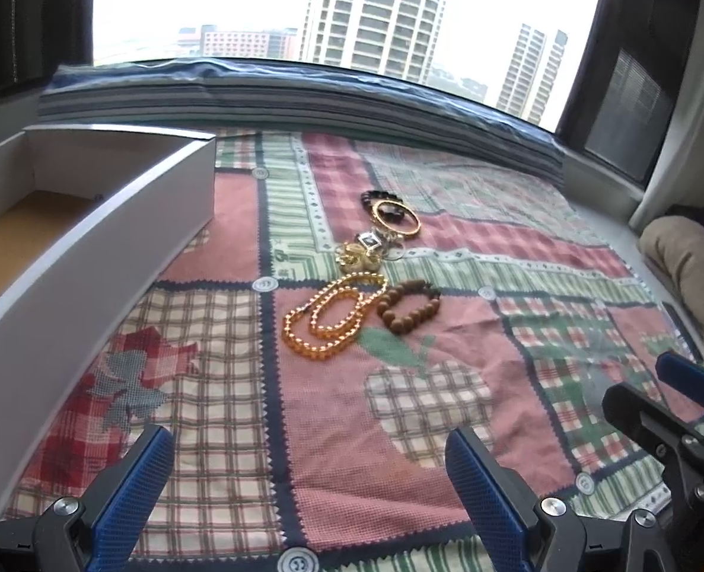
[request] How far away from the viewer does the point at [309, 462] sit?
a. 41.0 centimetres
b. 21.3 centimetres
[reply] b
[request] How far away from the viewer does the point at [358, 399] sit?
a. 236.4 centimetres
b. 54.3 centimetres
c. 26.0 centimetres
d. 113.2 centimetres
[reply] c
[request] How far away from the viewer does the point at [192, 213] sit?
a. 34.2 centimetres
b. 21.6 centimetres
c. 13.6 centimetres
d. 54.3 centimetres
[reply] a
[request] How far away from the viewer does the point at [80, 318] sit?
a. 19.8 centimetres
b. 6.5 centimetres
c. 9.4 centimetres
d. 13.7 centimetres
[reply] a
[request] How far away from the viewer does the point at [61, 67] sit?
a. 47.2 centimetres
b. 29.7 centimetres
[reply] a
